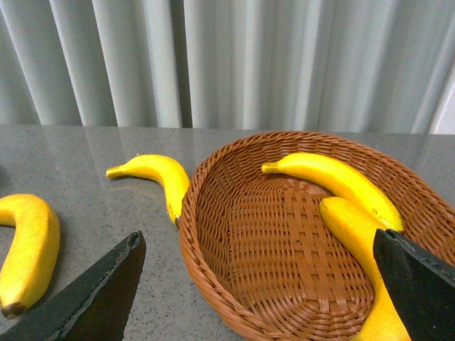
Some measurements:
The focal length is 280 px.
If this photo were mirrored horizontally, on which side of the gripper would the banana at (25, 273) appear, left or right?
right
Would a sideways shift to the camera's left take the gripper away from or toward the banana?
toward
